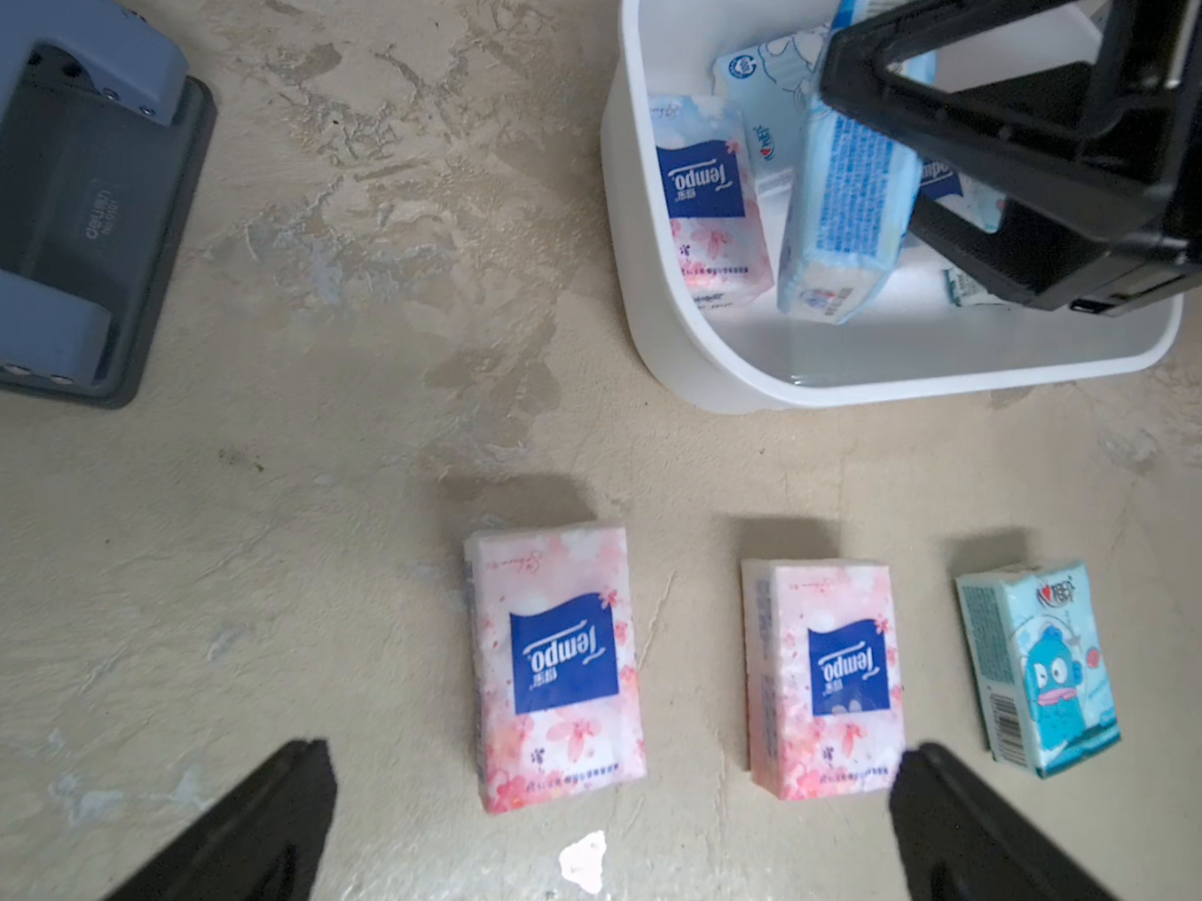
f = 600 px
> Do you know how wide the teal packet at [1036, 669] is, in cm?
5.1 cm.
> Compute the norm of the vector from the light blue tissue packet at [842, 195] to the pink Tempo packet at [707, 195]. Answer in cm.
6.4 cm.
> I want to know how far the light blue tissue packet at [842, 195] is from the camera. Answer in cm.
17.1 cm.
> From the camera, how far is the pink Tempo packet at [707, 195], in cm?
22.4 cm.
